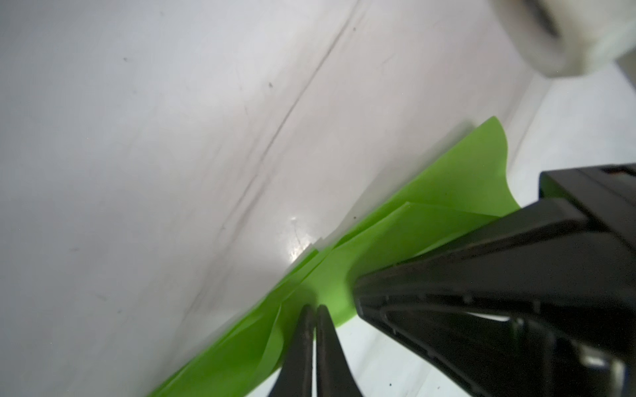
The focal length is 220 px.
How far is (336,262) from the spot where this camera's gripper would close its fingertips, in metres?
0.025

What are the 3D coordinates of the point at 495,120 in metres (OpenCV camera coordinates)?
(0.094, -0.036, 0.116)

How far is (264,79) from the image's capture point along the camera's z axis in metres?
0.074

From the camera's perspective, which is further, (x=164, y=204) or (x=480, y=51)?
(x=480, y=51)

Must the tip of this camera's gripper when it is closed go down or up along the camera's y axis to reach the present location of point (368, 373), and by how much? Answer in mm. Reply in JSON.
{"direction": "down", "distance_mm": 39}

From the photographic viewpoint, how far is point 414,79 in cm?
9.7

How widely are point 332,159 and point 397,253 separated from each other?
5.7 cm

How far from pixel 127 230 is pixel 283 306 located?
0.059 meters

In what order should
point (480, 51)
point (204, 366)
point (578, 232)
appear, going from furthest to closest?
point (480, 51), point (204, 366), point (578, 232)

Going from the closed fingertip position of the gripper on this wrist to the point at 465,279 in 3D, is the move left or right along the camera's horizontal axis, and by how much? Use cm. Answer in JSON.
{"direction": "right", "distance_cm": 4.7}

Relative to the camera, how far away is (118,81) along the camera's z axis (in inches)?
2.37

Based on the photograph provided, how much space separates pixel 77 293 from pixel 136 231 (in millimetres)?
23

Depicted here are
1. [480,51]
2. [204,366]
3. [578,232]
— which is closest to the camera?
[578,232]

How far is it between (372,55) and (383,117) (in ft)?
0.075

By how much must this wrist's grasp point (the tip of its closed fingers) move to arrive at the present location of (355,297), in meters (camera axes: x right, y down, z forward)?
(0.019, -0.008, 0.004)

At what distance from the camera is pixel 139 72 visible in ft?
0.201

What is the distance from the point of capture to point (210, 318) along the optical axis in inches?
3.22

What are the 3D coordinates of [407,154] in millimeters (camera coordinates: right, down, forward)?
(43, -17, 103)

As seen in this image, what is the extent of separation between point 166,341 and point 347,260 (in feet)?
0.239

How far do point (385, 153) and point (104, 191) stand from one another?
0.099 metres

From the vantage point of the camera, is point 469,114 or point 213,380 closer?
point 213,380

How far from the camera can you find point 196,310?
7.9 centimetres

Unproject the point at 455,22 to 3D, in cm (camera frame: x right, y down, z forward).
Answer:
(6.4, -7.2, 10.0)

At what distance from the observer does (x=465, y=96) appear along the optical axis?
0.111 m

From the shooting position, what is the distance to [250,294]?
0.283ft

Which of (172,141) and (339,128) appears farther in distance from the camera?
(339,128)

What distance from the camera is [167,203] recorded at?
7.0 centimetres
